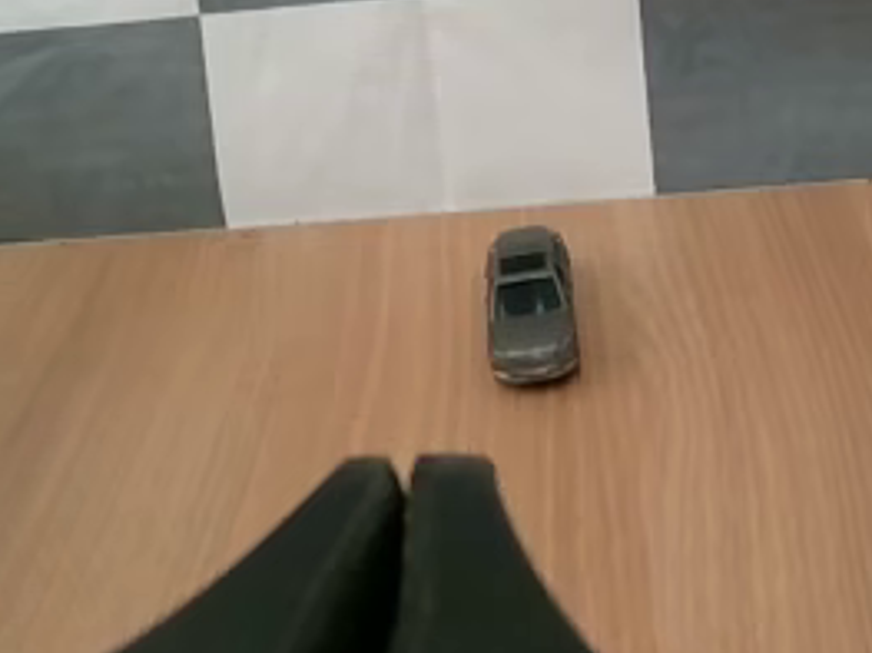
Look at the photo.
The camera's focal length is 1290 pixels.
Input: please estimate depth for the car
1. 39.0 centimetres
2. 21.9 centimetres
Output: 1. 39.0 centimetres
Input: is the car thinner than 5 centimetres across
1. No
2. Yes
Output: 2. Yes
